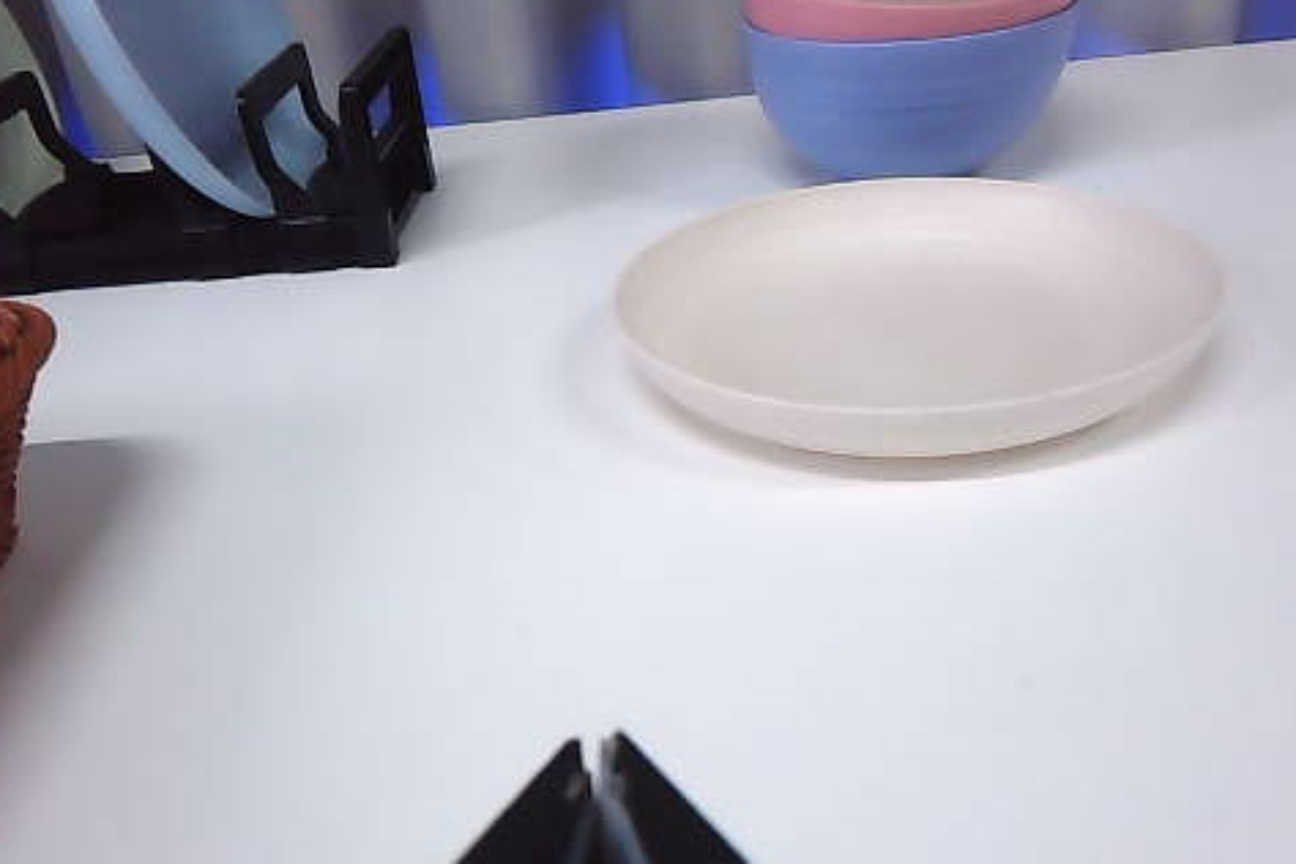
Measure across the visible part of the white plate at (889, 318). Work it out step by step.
Actual size ≈ 18.8 cm
Edges: (619, 318), (1212, 318)
Size in the image = 1212 - 619 = 593 px
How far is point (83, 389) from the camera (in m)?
0.483
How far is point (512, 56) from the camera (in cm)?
73.6
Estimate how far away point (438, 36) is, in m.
0.737
